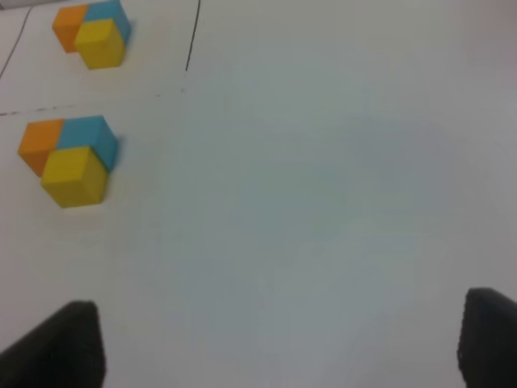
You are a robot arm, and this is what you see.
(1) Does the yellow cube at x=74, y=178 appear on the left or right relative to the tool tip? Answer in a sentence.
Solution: The yellow cube at x=74, y=178 lies to the gripper's left.
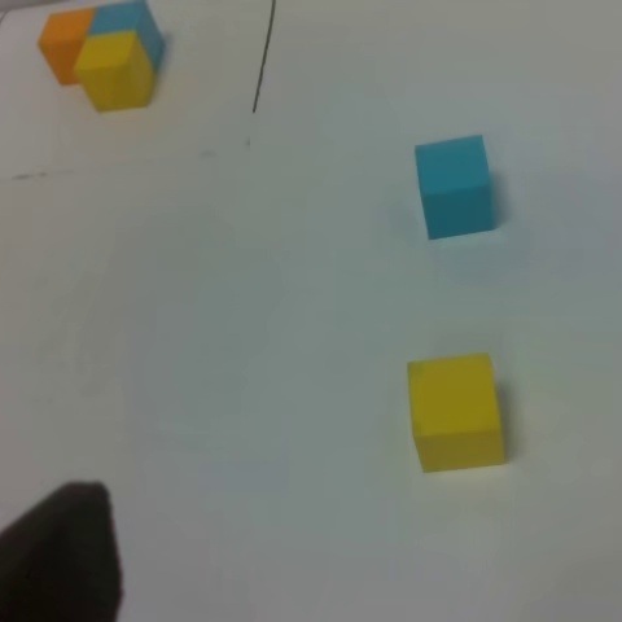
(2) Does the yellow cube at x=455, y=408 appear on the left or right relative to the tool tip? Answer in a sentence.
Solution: The yellow cube at x=455, y=408 lies to the gripper's right.
